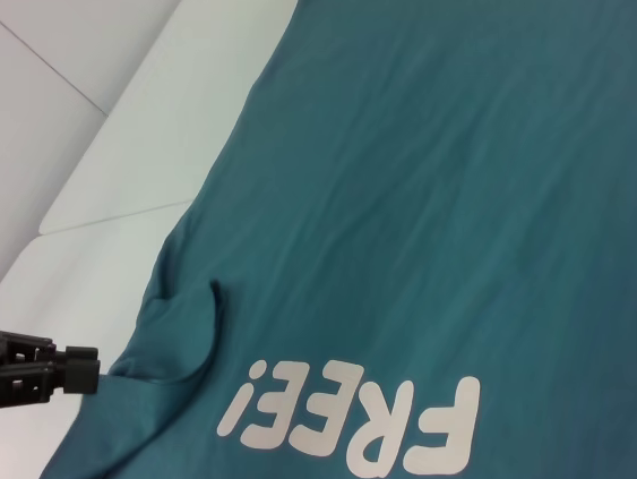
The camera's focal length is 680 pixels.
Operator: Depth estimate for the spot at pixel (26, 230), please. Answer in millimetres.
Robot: 917
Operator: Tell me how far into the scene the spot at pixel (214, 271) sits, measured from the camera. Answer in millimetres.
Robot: 535
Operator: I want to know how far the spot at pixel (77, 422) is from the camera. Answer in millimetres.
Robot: 517
